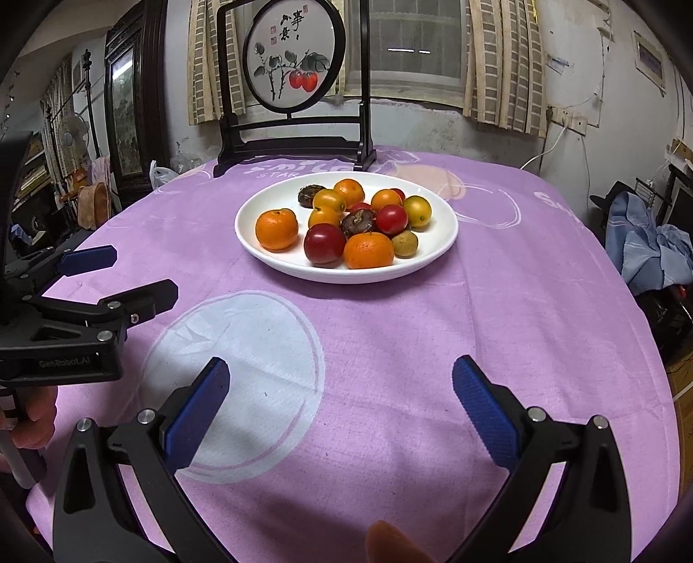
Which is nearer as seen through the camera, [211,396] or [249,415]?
[211,396]

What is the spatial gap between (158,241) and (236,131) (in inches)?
15.71

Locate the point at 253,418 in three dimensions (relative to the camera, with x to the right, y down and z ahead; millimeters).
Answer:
(-58, 87, 149)

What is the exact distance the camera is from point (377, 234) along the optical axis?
9.11 inches

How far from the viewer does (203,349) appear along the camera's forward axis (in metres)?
0.189

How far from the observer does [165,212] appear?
38.7cm

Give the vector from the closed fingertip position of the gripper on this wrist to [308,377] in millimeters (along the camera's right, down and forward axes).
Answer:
(-25, 28, 44)

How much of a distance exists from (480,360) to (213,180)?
573mm

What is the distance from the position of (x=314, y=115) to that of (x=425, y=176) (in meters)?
0.850

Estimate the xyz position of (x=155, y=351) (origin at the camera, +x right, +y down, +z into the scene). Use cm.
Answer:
(-16.1, 5.9, 18.2)

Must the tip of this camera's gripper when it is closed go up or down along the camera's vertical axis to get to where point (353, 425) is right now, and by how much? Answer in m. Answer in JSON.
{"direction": "down", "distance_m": 0.050}

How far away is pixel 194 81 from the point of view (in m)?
0.823

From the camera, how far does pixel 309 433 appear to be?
142 millimetres

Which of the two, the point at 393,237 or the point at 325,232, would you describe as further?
the point at 393,237

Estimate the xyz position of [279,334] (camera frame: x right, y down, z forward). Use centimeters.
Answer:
(-5.0, 4.0, 20.2)

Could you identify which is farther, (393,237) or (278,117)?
(278,117)

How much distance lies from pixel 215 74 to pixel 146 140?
0.603m

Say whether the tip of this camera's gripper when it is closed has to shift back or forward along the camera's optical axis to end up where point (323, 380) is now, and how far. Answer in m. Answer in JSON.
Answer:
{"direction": "forward", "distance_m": 0.042}

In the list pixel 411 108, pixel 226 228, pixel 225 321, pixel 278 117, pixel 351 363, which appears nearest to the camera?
pixel 351 363

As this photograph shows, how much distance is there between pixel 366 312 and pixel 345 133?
1078mm

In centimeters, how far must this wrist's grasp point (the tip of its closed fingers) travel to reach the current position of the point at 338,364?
5.5

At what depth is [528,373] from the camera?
155mm

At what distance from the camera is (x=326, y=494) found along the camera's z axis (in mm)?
111

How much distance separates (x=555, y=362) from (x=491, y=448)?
14.9cm

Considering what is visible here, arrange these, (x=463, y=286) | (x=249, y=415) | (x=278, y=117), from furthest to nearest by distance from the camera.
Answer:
(x=278, y=117) → (x=463, y=286) → (x=249, y=415)

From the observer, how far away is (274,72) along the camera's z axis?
431mm

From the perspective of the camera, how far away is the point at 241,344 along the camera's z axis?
0.636 feet
